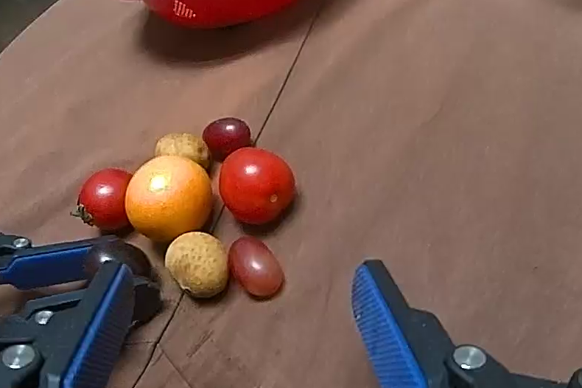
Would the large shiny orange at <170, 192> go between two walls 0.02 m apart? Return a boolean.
false

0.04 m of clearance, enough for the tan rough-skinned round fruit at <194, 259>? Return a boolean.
true

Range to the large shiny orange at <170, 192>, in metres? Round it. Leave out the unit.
0.19

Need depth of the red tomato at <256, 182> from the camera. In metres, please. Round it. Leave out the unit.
0.18

